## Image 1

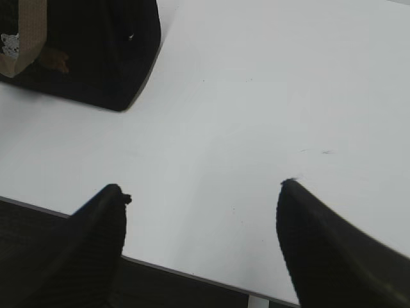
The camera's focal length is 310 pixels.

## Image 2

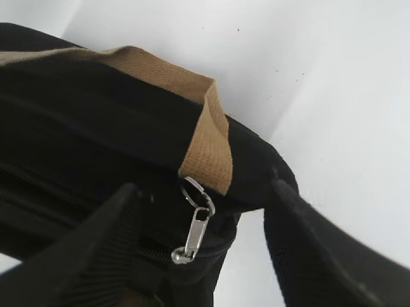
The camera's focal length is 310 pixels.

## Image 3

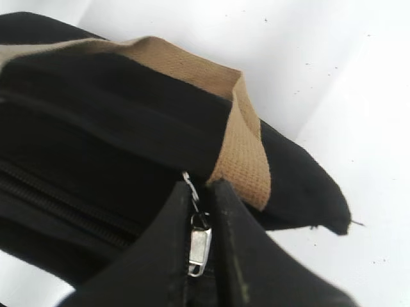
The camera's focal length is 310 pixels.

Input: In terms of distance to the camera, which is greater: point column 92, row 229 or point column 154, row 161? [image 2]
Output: point column 154, row 161
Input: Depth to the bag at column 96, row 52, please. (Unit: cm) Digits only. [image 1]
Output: 35.7
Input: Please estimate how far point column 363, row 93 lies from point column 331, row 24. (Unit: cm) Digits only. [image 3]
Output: 7.0
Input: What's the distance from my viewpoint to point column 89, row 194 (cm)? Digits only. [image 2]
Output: 15.2
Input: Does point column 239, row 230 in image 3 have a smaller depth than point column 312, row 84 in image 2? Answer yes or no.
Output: Yes
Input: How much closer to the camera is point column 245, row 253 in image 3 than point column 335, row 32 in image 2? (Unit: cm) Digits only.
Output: 23.3
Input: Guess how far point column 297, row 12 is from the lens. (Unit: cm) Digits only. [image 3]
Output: 28.7
